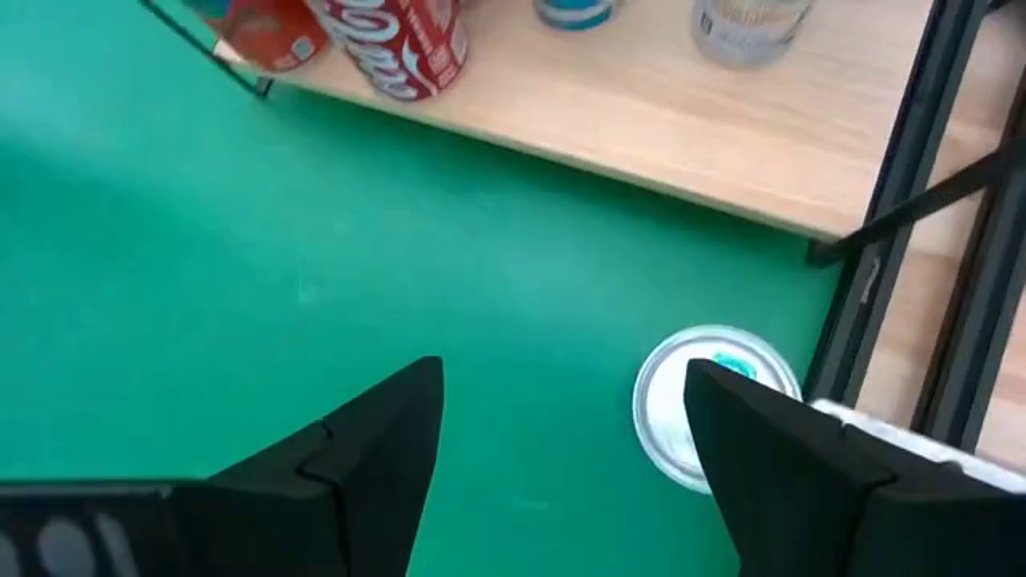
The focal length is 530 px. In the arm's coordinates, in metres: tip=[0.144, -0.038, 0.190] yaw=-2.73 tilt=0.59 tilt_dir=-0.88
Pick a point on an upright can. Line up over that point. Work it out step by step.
Upright can: pixel (667, 407)
Spot straight below the gripper: (602, 393)
Gap right in the image ~ 0.025 m
Gap up in the image ~ -0.006 m
Image right, in the arm's axes = (cos(yaw), sin(yaw)) = (cos(-2.73), sin(-2.73)) = (-0.916, -0.400)
Image up, in the arm's axes = (-sin(yaw), cos(yaw)) = (0.400, -0.916)
Move = gap right * image right + gap up * image up = 0.025 * (-0.916, -0.400) + (-0.006) * (0.400, -0.916) = (-0.025, -0.005) m
Goal = tip + move = (0.144, -0.038) + (-0.025, -0.005) = (0.119, -0.043) m
Length of the move = sqrt((-0.025)**2 + (-0.005)**2) = 0.025 m
Lined up before moving (within 0.02 m)? 0.025 >= 0.02, so no
